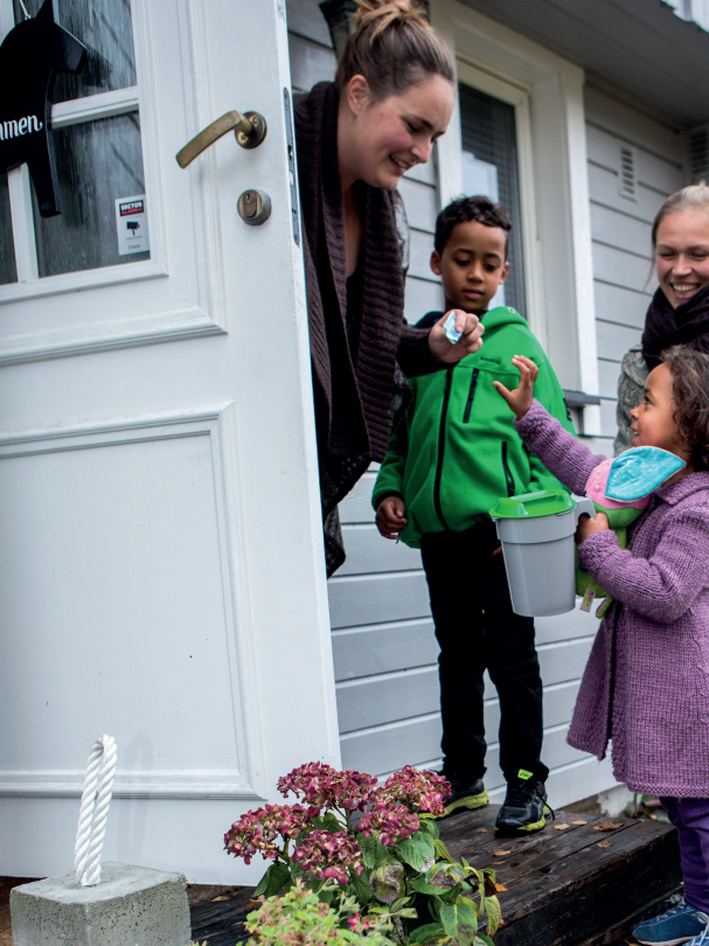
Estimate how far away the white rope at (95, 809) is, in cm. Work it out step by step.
Opposite edges: (105, 735), (83, 886)
Real span ~ 23.8 cm
Apparent span = sqrt((105 - 83)**2 + (886 - 735)**2) = 153 px
Focal length ~ 910 px
Depth = focal length * real span / apparent span = 910 * 23.8 / 153 = 141.6 cm
